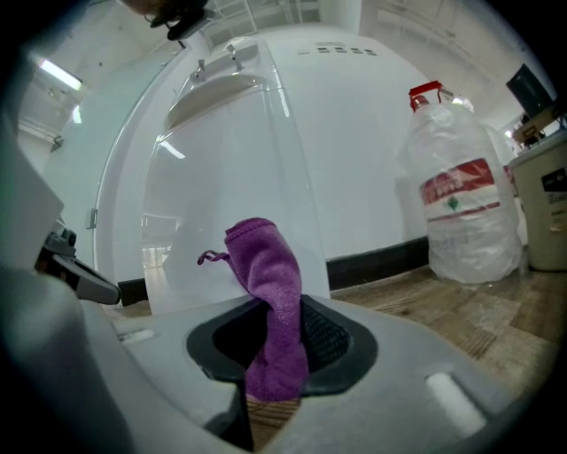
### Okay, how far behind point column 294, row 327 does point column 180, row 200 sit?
about 7.1cm

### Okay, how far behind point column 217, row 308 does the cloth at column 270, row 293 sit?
about 2.1cm

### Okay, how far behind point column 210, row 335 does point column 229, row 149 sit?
about 10.7cm

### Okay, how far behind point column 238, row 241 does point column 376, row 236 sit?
about 7.8cm

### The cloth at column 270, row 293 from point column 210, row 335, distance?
about 5.3cm

